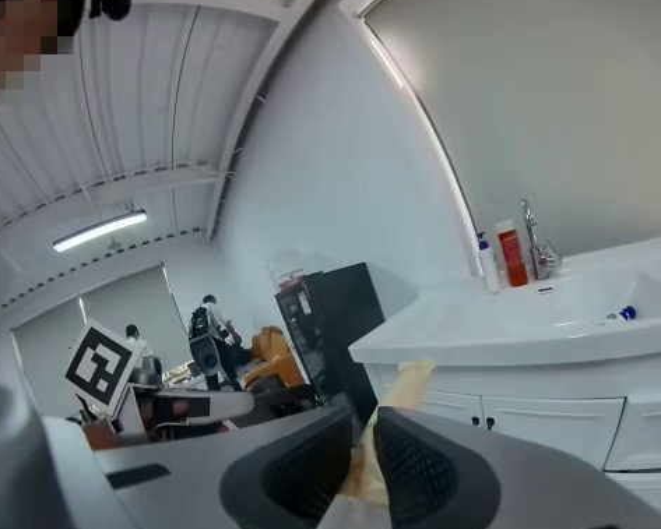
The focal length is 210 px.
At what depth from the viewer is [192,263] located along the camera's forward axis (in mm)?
3542

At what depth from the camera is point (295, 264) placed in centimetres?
149.3

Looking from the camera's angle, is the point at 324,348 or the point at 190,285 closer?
the point at 324,348

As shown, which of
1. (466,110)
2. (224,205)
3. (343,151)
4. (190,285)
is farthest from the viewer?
(190,285)

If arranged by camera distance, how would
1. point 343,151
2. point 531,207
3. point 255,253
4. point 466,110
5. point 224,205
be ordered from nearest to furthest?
point 531,207, point 466,110, point 343,151, point 255,253, point 224,205

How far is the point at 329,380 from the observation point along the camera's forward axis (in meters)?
0.984

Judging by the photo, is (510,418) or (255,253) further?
(255,253)

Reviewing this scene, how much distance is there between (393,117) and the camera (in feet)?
2.820

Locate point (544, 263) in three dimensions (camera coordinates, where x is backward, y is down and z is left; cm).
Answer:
(-46.3, -3.1, -65.9)

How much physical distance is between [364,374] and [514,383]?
785 millimetres

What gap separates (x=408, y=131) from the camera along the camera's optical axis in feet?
2.693

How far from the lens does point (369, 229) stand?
3.600 feet

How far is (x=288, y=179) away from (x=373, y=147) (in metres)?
0.800

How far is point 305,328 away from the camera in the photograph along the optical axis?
1039 mm

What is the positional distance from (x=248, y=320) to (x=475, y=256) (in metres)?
3.439

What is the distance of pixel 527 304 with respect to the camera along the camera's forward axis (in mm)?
369

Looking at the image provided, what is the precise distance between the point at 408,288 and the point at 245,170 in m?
2.070

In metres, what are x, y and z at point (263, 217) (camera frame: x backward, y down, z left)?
(-2.021, -0.454, 0.636)

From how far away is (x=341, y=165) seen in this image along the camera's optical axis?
3.790ft

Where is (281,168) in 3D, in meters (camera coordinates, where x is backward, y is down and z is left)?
(-1.627, -0.750, 0.389)

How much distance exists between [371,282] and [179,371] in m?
3.523

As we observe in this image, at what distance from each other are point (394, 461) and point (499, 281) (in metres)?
0.723

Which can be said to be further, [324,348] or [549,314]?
[324,348]
